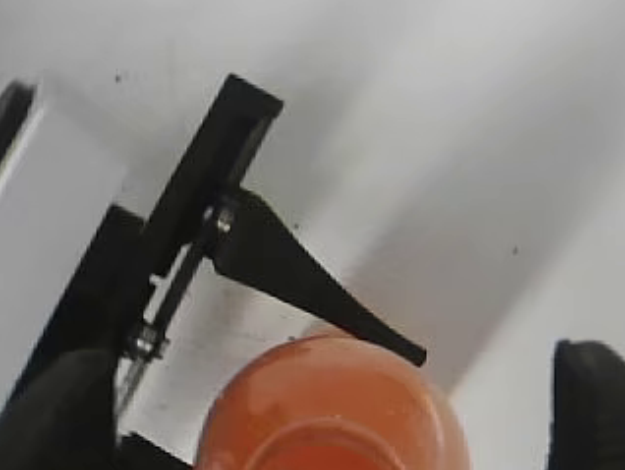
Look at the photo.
What's the length of the vector from pixel (364,48) to pixel (612,172)? Use meters. Format: JSON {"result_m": 0.115}
Guess how far pixel (612,172) is from the lens. Use meters. Format: JSON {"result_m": 0.392}
the depth at pixel (230,54)? Use meters. Format: JSON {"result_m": 0.407}
For this image, determine the depth of pixel (270,280). Use meters. Format: JSON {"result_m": 0.277}
